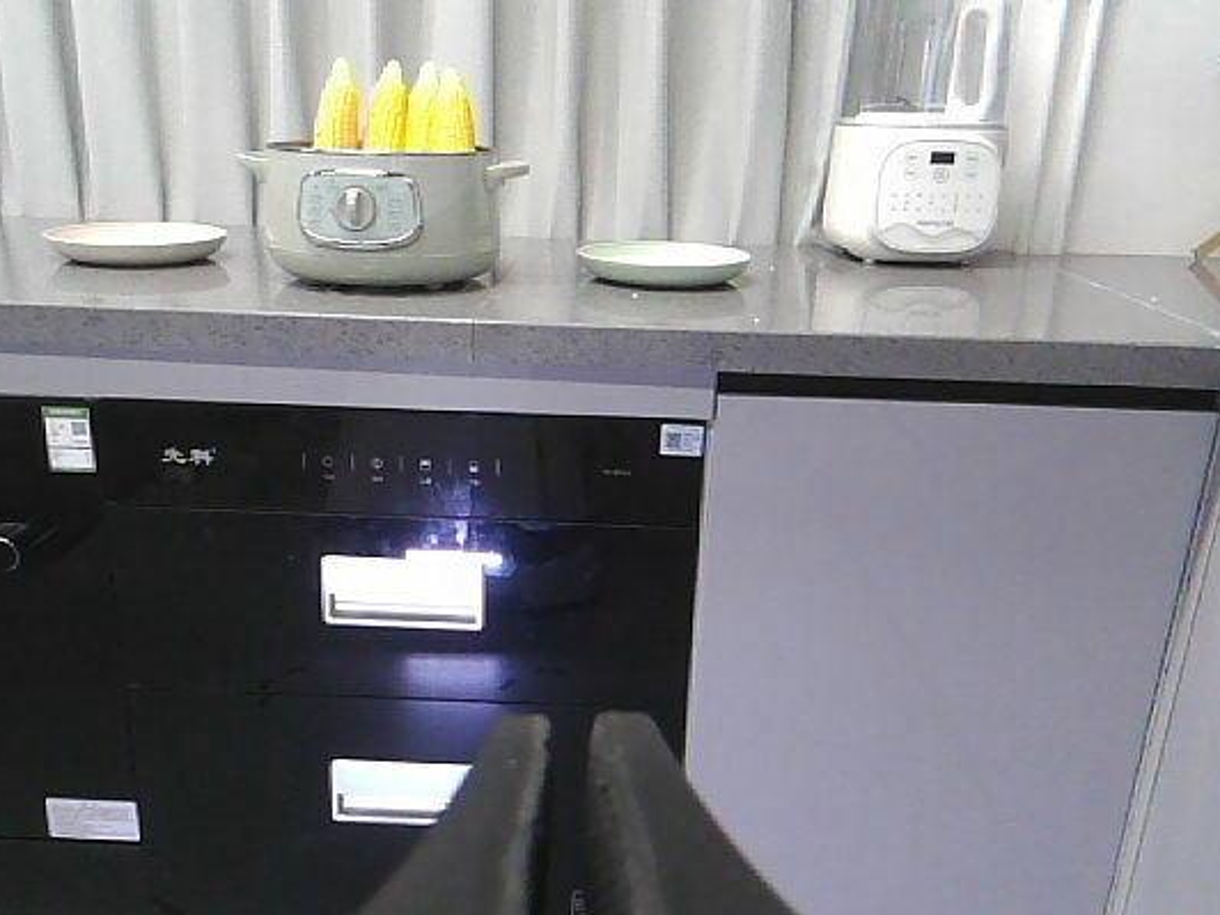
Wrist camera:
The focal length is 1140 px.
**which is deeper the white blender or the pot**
The white blender.

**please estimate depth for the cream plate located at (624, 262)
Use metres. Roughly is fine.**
1.2 meters.

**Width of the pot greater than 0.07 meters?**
Yes.

